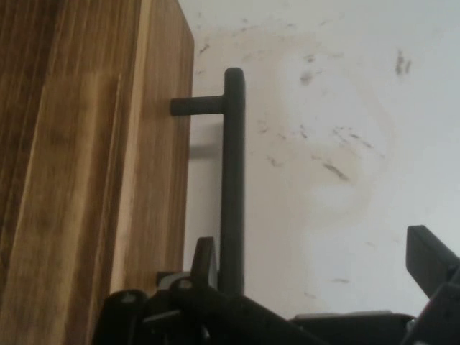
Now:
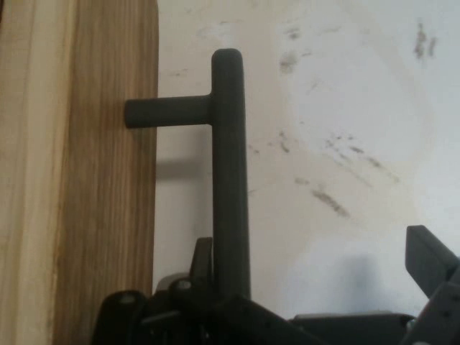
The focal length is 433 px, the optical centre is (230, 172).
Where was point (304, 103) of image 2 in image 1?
[318, 105]
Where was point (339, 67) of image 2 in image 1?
[342, 81]
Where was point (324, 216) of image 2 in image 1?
[331, 180]
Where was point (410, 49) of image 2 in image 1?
[392, 68]
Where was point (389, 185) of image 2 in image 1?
[376, 159]
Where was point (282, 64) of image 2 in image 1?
[302, 79]
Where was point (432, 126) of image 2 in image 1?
[407, 119]
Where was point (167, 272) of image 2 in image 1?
hidden
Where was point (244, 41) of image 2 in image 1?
[275, 64]
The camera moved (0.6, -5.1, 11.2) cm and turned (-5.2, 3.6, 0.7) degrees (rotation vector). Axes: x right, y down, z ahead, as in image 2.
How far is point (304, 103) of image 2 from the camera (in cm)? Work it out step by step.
In image 1: (318, 105)
Lens distortion: small
With the camera's turn undone = (318, 105) rotated by (5.2, -3.6, -0.7) degrees = (290, 64)
Shift in y = 64 - 103 = -39 px
Pixels from centre = 64 - 172 = -108 px
Depth = (focal length · move down - pixels from centre · move ahead) / shift = (433 · (-5.1) - (-108) · 11.2) / (-39) = (-2208.3 - (-1209.6)) / (-39) = -998.7 / (-39) = 25.6 cm
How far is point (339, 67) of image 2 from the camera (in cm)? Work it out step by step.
In image 1: (342, 81)
Lens distortion: small
With the camera's turn undone = (342, 81) rotated by (5.2, -3.6, -0.7) degrees = (314, 39)
Shift in y = 39 - 67 = -28 px
Pixels from centre = 39 - 172 = -133 px
Depth = (focal length · move down - pixels from centre · move ahead) / shift = (433 · (-5.1) - (-133) · 11.2) / (-28) = (-2208.3 - (-1489.6)) / (-28) = -718.7 / (-28) = 25.7 cm
